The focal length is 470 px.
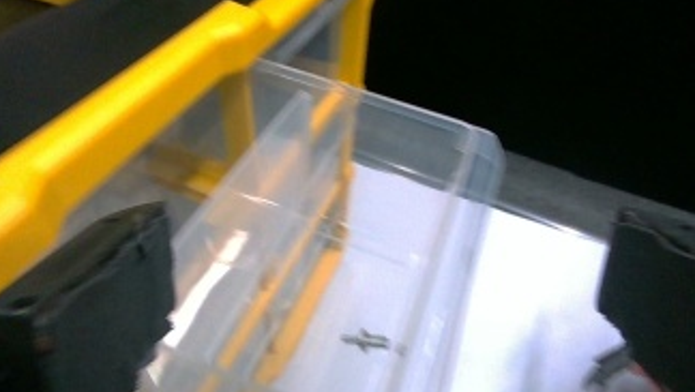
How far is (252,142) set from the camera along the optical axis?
215 millimetres

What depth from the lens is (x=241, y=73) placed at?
0.189 m

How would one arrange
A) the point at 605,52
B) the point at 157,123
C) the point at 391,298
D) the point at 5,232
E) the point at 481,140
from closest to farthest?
the point at 5,232 → the point at 157,123 → the point at 481,140 → the point at 391,298 → the point at 605,52

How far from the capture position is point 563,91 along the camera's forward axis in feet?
3.988

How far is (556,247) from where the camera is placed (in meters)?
0.515

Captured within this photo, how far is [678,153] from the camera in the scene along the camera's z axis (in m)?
1.202

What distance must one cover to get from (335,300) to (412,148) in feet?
0.947

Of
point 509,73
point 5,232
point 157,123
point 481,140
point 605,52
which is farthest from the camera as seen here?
point 509,73

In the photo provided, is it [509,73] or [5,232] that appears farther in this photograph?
[509,73]

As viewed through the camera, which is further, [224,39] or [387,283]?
[387,283]

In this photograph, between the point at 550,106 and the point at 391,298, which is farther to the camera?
the point at 550,106

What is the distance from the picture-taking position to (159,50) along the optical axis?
0.151 meters

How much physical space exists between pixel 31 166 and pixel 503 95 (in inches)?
51.84

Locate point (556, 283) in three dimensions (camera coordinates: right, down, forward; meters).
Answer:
(0.217, 0.091, 0.481)

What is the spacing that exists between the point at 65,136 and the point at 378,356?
0.349m

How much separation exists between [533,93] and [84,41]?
4.165 feet

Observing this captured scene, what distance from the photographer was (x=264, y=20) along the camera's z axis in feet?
0.593

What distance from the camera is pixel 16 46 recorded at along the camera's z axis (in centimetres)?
14.7

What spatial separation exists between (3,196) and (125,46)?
0.070m

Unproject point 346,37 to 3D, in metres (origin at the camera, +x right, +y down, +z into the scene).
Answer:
(-0.001, -0.100, 0.294)

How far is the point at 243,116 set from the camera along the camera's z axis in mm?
207

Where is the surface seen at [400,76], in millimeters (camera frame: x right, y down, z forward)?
(155, -356, 1389)

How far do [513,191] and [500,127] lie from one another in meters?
0.194
